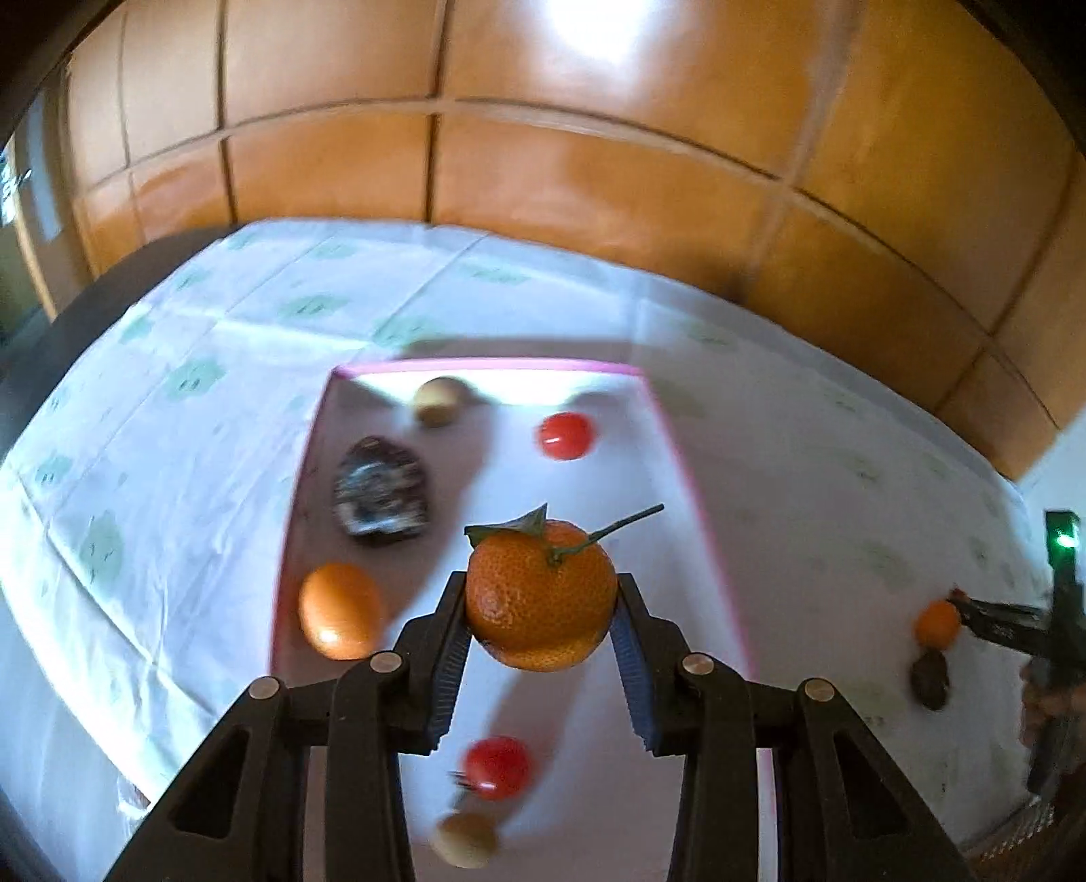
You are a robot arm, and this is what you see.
Before I do anything, I need to know how wide the cherry tomato located at (563, 436) is. Give it in metres.
=> Around 0.031 m
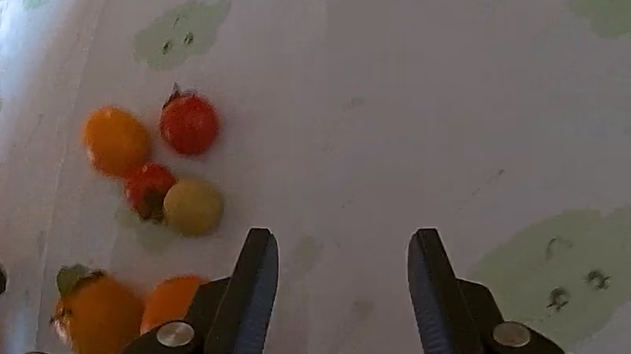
Before I do anything, I need to know how wide the small yellow fruit located at (192, 204) is. Give it in metres.
=> Around 0.026 m
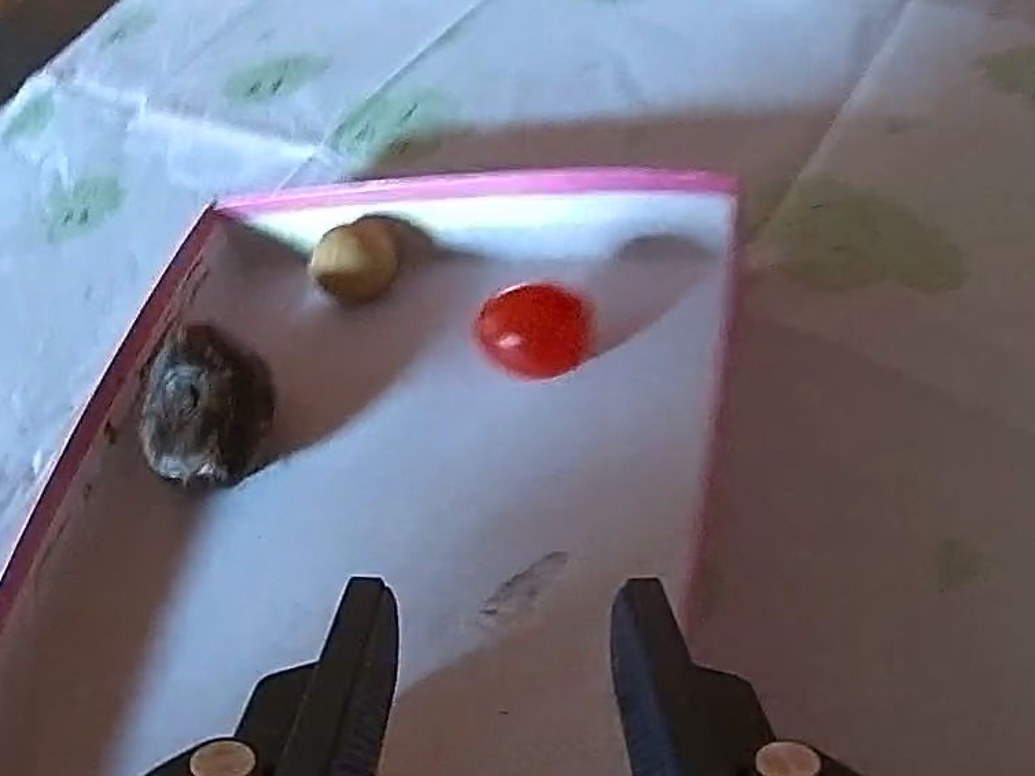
Before I do anything, I need to know how wide the tomato located at (531, 326) is. Give it in metres.
=> Around 0.032 m
